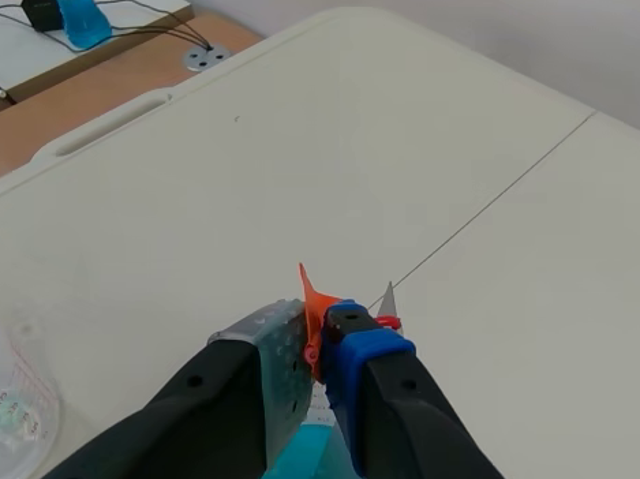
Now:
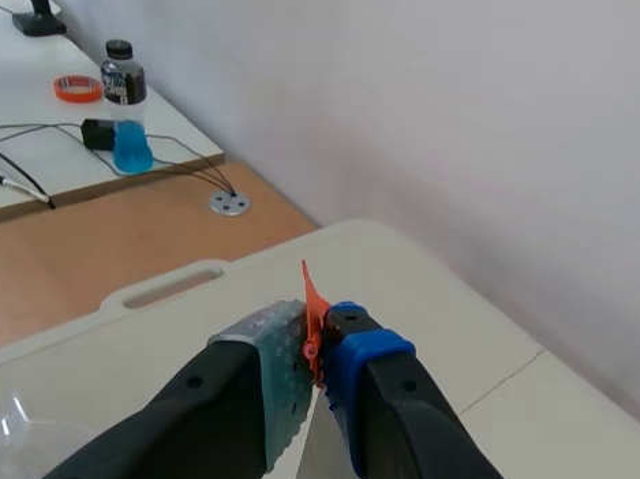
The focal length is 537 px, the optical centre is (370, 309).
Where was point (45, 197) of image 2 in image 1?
[1, 91]
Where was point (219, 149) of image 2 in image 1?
[184, 1]
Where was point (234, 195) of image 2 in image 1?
[209, 49]
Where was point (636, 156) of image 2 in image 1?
out of view
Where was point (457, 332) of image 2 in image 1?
[478, 111]
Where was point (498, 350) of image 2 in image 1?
[535, 122]
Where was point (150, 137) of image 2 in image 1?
[103, 3]
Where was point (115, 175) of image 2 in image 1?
[73, 53]
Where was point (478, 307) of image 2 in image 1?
[502, 79]
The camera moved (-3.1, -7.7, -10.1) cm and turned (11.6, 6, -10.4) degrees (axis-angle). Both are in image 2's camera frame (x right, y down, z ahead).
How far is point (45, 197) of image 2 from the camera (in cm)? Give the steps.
Same point in image 1: (1, 91)
Lens distortion: too large to triangulate
Depth by eye ~ 87.4 cm
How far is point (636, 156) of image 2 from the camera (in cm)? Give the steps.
Same point in image 1: out of view, so can't triangulate
Depth by eye ~ 54.7 cm
